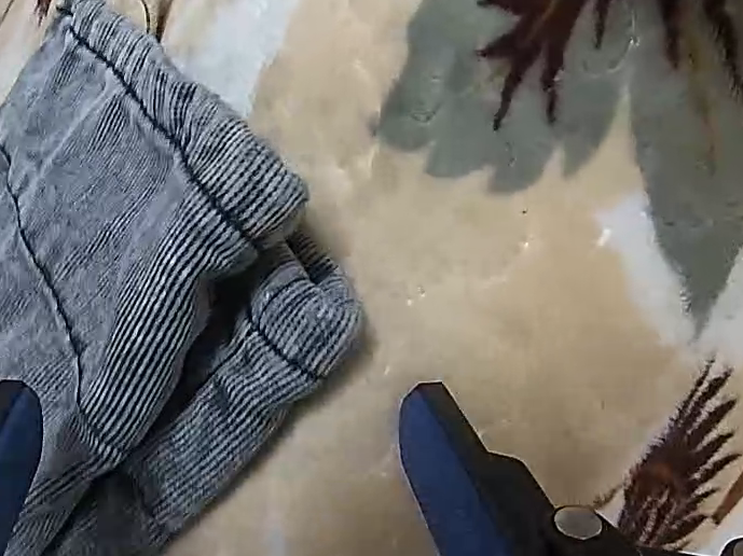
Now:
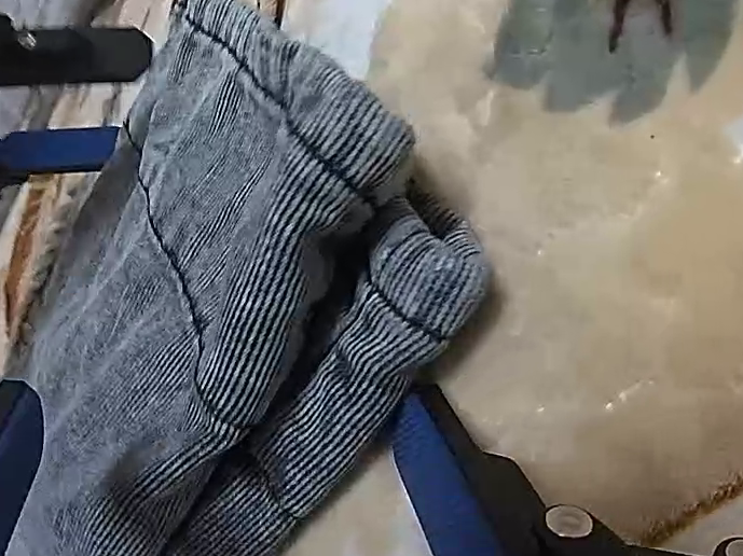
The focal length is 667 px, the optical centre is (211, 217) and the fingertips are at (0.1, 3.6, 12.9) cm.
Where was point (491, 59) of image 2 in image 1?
[377, 119]
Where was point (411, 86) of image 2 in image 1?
[293, 132]
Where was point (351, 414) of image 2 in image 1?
[227, 441]
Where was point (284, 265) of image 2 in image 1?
[178, 305]
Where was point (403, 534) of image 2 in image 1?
[275, 549]
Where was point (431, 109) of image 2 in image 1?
[313, 158]
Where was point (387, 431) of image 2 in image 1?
[261, 457]
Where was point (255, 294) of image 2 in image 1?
[146, 330]
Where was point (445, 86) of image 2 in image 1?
[328, 138]
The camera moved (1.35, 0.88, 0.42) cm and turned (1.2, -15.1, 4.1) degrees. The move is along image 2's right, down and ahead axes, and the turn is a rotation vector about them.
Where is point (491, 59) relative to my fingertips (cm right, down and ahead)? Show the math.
In image 1: (377, 119)
Lens distortion: too large to triangulate
Depth ~ 11.9 cm
Right of the camera ~ 5.4 cm
Down from the camera ~ -3.1 cm
Offset = (right, down, depth) - fingertips = (5.4, -3.1, 11.9) - (0.1, 3.6, 12.9) = (5.3, -6.7, -1.0) cm
Would closing now pinch that exact spot? no
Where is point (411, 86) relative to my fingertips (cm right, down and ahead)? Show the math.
In image 1: (293, 132)
Lens distortion: too large to triangulate
Depth ~ 13.7 cm
Right of the camera ~ 4.3 cm
Down from the camera ~ -2.8 cm
Offset = (right, down, depth) - fingertips = (4.3, -2.8, 13.7) - (0.1, 3.6, 12.9) = (4.2, -6.4, 0.8) cm
Would closing now pinch that exact spot? no
